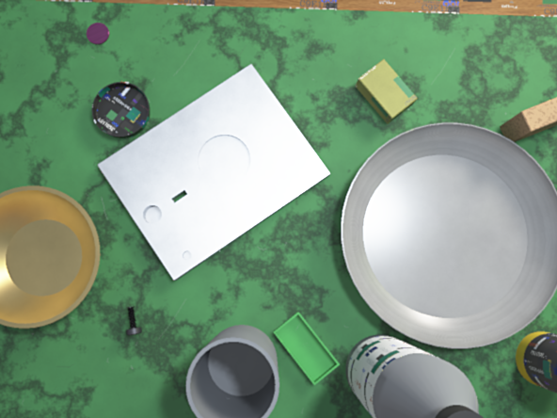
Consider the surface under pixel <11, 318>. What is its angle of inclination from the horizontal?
59°.
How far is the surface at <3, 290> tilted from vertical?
46°.
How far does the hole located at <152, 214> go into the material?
0.011 m.
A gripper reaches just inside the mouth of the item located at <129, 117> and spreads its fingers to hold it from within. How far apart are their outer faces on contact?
0.056 m.
